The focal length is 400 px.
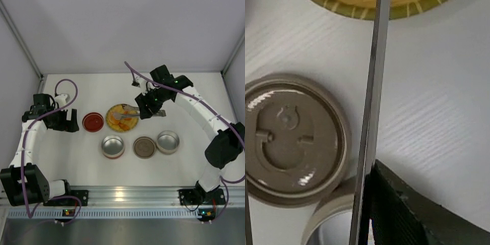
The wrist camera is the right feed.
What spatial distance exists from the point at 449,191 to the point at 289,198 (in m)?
0.137

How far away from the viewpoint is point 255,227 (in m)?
0.371

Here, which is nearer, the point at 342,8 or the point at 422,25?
the point at 342,8

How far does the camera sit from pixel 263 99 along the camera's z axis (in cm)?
32.8

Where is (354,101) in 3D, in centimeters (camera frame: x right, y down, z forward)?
(-1.2, -1.8, 32.9)

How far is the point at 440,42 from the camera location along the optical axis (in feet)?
1.018

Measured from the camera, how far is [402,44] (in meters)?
0.313

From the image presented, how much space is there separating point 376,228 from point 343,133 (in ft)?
0.663

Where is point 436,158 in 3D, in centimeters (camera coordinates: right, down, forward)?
(5.6, 3.0, 33.7)

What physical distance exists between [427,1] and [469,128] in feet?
0.351

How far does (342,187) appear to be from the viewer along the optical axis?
333mm

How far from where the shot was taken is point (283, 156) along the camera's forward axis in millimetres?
343

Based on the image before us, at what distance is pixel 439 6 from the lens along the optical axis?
0.303m

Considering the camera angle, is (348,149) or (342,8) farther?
(348,149)

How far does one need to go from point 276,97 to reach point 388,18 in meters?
0.113

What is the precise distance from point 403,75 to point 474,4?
7.2 cm

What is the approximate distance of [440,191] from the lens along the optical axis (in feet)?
1.131

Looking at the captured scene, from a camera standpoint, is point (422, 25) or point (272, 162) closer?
point (422, 25)

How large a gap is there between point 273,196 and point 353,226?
8.0 centimetres

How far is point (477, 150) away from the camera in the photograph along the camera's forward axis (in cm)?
33.2

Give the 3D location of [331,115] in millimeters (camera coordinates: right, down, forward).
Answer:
(-31, -6, 327)

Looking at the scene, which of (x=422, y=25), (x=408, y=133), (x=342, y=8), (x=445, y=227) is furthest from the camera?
(x=408, y=133)

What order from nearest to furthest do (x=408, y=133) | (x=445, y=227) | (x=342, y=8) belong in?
(x=445, y=227), (x=342, y=8), (x=408, y=133)
